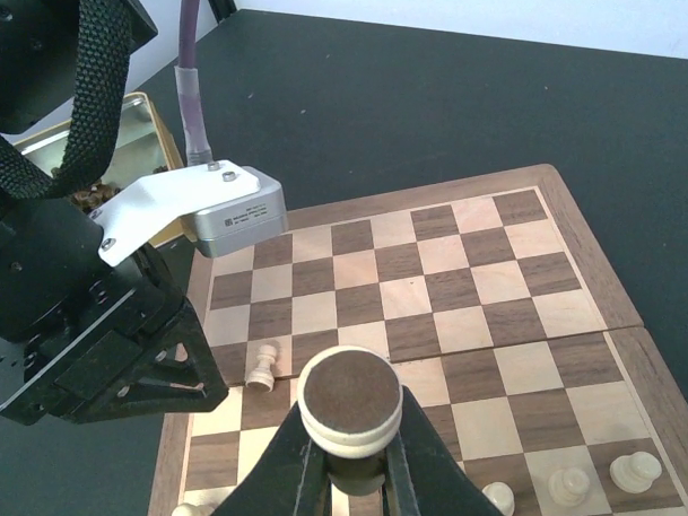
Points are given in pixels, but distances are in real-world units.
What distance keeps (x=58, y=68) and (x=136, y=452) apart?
245 millimetres

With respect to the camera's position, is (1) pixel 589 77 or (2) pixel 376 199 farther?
(1) pixel 589 77

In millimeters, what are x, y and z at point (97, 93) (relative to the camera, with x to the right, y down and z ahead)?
(-67, -45, 119)

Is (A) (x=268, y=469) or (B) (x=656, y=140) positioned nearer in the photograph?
(A) (x=268, y=469)

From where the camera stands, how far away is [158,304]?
0.164m

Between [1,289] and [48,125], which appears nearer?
[1,289]

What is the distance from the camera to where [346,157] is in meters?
0.425

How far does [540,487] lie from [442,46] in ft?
1.540

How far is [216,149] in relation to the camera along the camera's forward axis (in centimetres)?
47.4

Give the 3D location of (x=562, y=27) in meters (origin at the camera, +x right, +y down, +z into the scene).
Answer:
(0.242, -0.256, 0.486)

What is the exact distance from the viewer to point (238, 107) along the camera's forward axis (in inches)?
20.40

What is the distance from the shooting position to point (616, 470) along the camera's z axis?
20.5cm

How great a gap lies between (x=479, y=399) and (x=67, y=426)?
0.279 m

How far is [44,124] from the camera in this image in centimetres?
58.7

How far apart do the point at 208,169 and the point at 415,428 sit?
0.513 feet

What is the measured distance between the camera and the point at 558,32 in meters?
0.493

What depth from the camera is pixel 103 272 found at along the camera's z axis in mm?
171

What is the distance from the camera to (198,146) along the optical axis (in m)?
0.201

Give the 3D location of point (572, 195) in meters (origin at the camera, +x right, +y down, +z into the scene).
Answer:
(0.178, -0.048, 0.343)

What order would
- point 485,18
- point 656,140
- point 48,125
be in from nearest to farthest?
point 656,140 < point 485,18 < point 48,125

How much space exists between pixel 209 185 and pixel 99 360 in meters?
0.079

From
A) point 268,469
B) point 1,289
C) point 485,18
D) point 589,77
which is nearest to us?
point 268,469

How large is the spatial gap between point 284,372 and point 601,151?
1.023 feet
